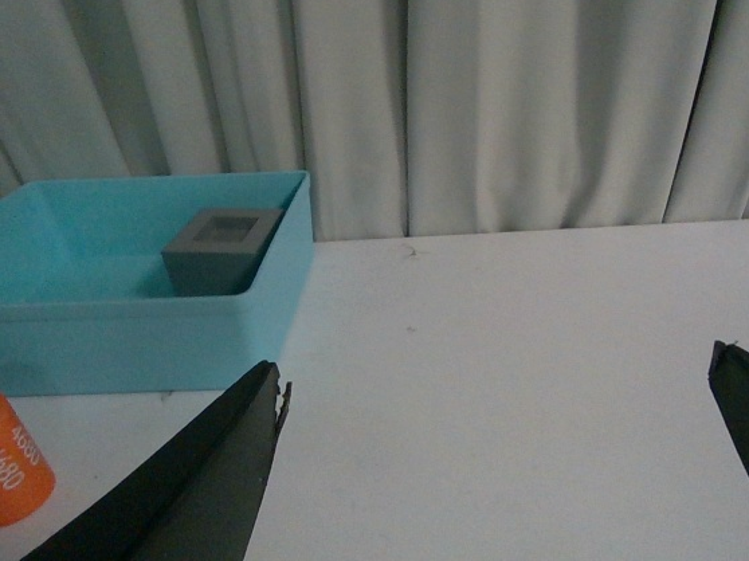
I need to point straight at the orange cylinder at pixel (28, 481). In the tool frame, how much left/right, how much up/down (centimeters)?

Left by 27.3 cm; down by 24.0 cm.

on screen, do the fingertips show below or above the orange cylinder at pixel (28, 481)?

Above.

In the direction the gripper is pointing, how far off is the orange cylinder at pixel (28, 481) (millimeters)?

Approx. 148 mm.

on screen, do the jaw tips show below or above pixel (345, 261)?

Below.

